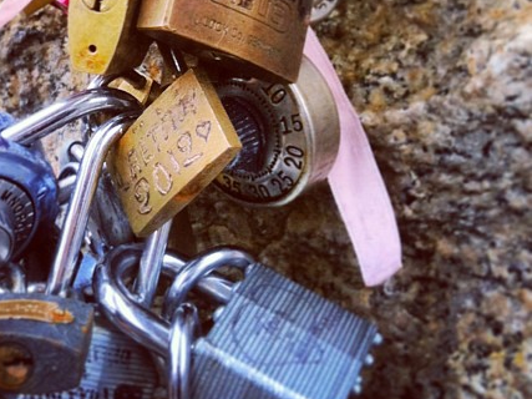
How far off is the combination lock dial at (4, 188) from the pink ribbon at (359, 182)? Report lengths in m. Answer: Around 0.097 metres.
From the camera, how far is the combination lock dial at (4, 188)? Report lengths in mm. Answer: Close to 330 millimetres.
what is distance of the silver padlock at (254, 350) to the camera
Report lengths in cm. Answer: The silver padlock at (254, 350) sits about 29.9 centimetres away.
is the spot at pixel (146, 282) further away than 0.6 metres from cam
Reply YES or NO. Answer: NO
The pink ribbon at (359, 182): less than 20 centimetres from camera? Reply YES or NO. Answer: NO
